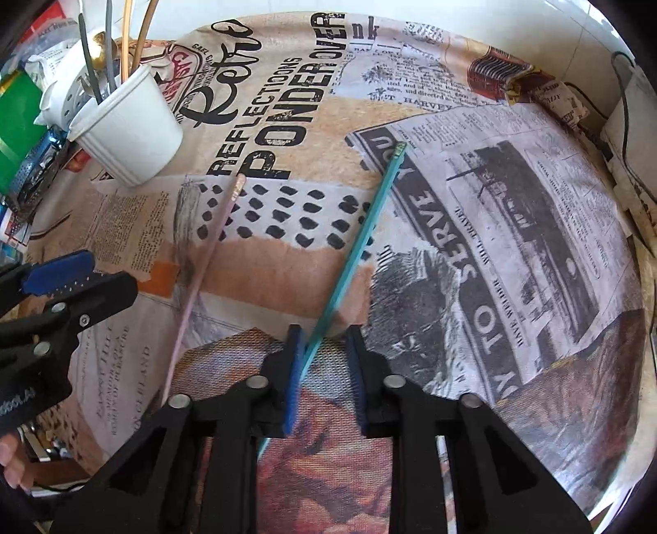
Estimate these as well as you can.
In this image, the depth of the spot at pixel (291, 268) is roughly 14.1 cm.
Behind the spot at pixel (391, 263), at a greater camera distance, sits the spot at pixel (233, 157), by 3.9 cm.
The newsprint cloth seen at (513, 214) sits 13.8 cm from the camera.
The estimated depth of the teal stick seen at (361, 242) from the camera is 13.9 cm.
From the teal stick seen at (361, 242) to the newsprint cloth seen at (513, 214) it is 11.6 cm.
